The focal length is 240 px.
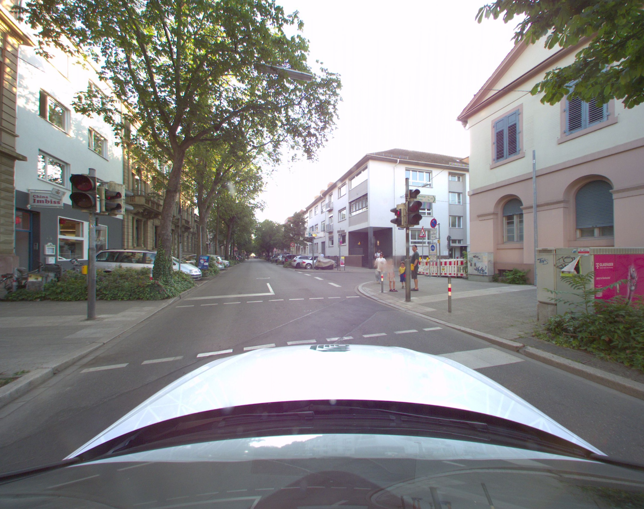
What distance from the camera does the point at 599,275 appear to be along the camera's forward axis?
4.28 metres

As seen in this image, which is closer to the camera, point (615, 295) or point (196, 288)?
point (615, 295)

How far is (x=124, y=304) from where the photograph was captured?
7206 millimetres

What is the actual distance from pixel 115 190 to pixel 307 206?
1614 inches

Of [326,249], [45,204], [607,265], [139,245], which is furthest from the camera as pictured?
[326,249]

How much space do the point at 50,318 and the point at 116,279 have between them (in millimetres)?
2456

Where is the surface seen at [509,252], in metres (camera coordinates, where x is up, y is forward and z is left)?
(0.05, 11.03, -8.38)

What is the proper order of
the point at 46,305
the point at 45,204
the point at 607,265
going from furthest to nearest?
the point at 45,204 → the point at 46,305 → the point at 607,265

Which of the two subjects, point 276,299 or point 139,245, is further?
point 139,245

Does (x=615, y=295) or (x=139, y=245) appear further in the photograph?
(x=139, y=245)

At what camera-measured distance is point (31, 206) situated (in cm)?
1036

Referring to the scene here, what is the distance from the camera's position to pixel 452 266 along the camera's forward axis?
1418cm

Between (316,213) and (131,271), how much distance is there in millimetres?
34871

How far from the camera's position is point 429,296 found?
8329 millimetres

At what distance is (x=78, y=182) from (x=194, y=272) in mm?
7759

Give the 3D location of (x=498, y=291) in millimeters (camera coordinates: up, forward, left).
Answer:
(-1342, 8564, -6123)

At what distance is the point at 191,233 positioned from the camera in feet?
121

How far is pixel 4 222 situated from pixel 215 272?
956cm

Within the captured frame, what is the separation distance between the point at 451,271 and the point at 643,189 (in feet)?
26.2

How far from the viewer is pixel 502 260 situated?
37.2ft

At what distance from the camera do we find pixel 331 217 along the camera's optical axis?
116 ft

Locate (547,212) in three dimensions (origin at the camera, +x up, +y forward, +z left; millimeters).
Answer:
(1574, 9405, -8622)

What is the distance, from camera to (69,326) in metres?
5.02
